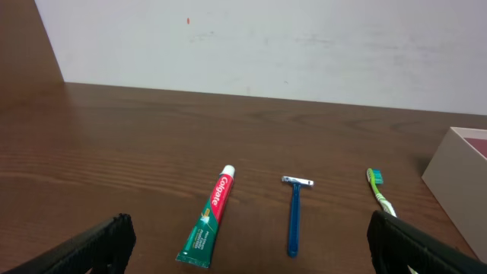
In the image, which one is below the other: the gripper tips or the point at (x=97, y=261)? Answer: The point at (x=97, y=261) appears below the gripper tips in the image.
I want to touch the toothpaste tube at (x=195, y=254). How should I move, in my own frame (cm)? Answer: That's 5.1cm to the left, 14.7cm down and 10.3cm forward.
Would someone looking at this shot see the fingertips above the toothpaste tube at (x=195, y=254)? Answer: Yes.
